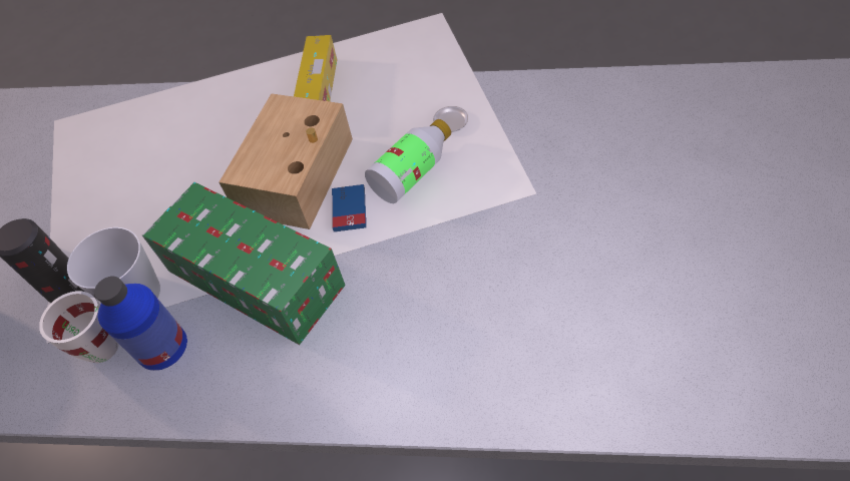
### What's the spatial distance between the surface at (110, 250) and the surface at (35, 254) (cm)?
approximately 9 cm

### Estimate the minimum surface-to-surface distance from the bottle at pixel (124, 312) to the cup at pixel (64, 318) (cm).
approximately 1 cm

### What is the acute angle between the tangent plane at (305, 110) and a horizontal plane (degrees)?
approximately 1°

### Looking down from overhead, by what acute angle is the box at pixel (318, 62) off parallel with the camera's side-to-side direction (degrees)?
approximately 88°

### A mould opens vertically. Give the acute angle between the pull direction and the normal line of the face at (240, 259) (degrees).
approximately 0°

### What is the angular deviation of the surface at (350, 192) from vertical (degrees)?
approximately 90°

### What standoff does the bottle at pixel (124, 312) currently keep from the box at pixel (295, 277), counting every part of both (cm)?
approximately 5 cm

